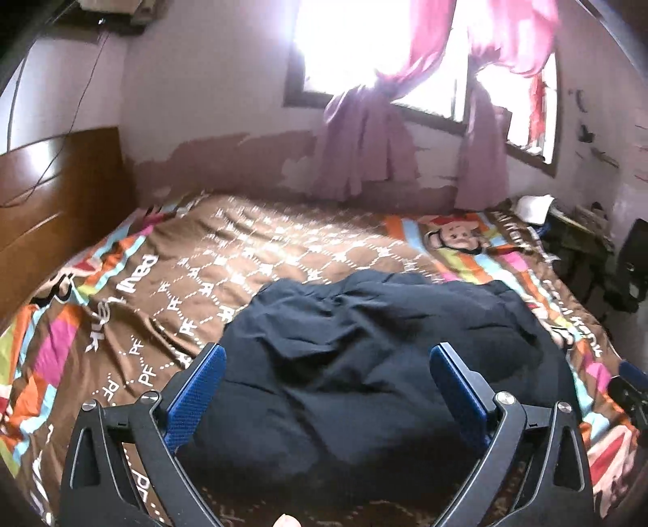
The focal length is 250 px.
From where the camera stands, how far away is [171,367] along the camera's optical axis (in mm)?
279

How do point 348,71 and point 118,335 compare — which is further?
point 348,71

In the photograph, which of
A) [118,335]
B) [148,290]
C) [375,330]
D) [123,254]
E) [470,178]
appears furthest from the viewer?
[470,178]

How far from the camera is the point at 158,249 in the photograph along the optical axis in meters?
0.600

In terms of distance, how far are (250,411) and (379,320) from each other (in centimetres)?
16.1

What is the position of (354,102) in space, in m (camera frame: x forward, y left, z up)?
(0.853, -0.116, 0.707)

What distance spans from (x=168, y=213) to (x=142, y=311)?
0.504m

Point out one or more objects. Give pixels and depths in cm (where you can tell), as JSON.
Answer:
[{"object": "patterned bedspread", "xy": [251, 260], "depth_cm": 53.5}, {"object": "wooden headboard", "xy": [57, 203]}, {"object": "dark navy garment", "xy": [365, 365], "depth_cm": 22.3}, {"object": "cluttered dark desk", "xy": [587, 251]}]

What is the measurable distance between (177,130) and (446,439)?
134.5cm

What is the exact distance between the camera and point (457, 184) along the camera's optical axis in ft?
3.599

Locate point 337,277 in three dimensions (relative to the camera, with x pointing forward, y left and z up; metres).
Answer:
(0.514, -0.022, -0.010)

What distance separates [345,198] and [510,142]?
3.468 ft

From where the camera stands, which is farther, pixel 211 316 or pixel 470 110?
pixel 470 110

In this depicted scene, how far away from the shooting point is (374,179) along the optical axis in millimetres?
993

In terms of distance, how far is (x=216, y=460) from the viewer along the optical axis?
0.151 m

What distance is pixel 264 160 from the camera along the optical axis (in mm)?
1008

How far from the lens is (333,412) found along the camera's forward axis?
0.626ft

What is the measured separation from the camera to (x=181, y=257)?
538 millimetres
